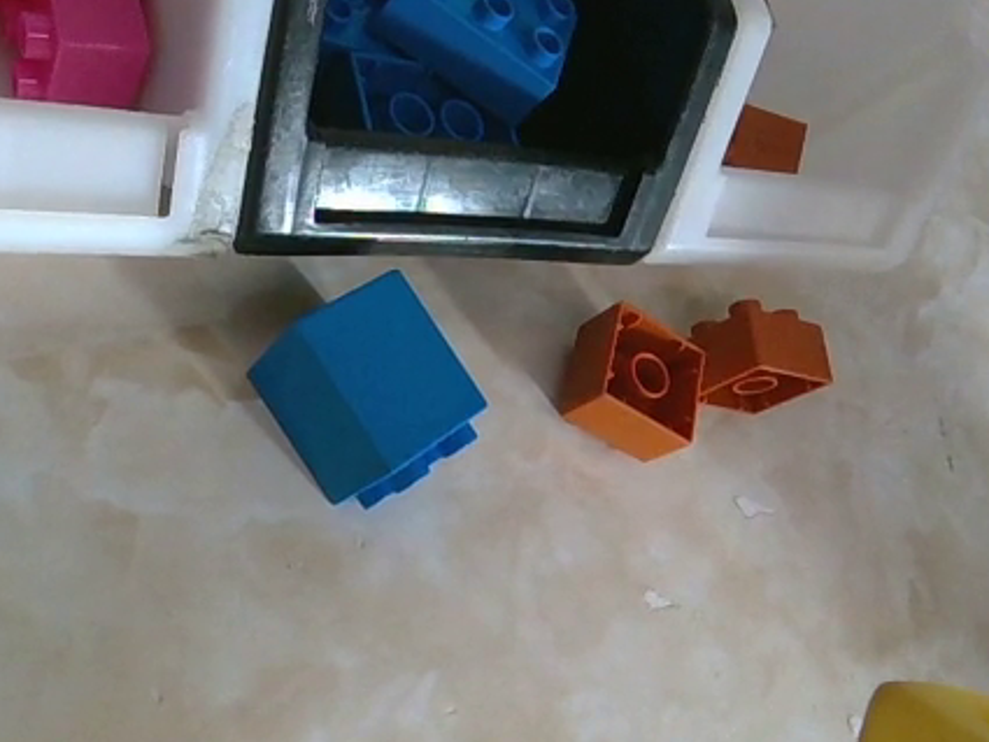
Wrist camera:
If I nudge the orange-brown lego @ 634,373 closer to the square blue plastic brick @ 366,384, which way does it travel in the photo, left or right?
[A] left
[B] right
[A]
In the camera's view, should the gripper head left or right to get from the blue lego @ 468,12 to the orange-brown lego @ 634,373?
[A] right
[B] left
[A]
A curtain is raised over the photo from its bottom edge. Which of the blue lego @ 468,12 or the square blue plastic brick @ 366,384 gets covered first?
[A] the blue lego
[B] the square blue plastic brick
[B]
